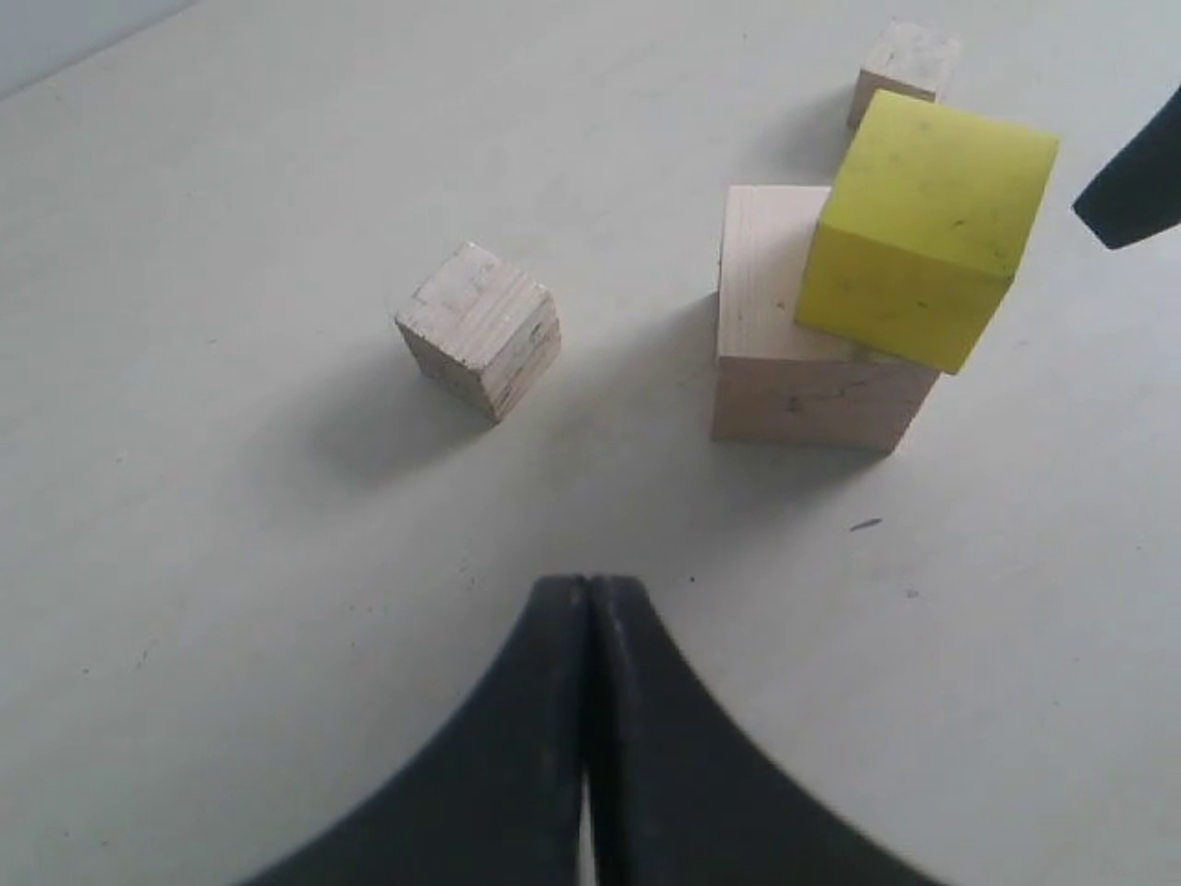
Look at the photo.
- If the robot kept only the left half of the image, would the small tan cube at x=912, y=59 still be visible?
- no
- Right or left: which direction should I push the small tan cube at x=912, y=59 to close its gap with the photo's centre line?
- left
- Suppose something hits the layered plywood cube at x=482, y=333 on the side next to the yellow cube at x=929, y=213. Does the layered plywood cube at x=482, y=333 move right or left in the image?
- left
- If the image is given a quarter turn counterclockwise, would the layered plywood cube at x=482, y=333 end up below or above the yellow cube at x=929, y=213?
- below
- Of the yellow cube at x=929, y=213 and the small tan cube at x=912, y=59, is the small tan cube at x=912, y=59 the one that isn't nearer the camera?
- yes
